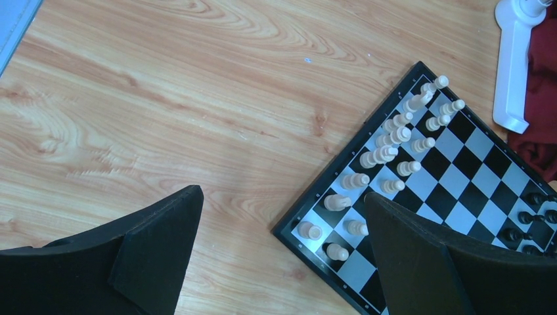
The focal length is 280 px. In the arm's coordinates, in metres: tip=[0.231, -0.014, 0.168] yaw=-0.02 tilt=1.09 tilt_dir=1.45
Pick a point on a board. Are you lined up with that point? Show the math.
Board: pixel (467, 190)
Where the gripper would land, going straight down: (256, 207)
Gap right in the image ≈ 0.250 m
Gap up in the image ≈ 0.025 m
Image right, in the arm's axes = (cos(yaw), sin(yaw)) = (cos(-0.02), sin(-0.02)) = (1.000, -0.020)
Image up, in the arm's axes = (-sin(yaw), cos(yaw)) = (0.020, 1.000)
Move = gap right * image right + gap up * image up = 0.250 * (1.000, -0.020) + 0.025 * (0.020, 1.000) = (0.251, 0.020) m
New position = tip + move = (0.231, -0.014) + (0.251, 0.020) = (0.482, 0.006) m
Distance to move = sqrt(0.251^2 + 0.020^2) = 0.252 m
Lined up (within 0.02 m)? 0.252 >= 0.02, so no
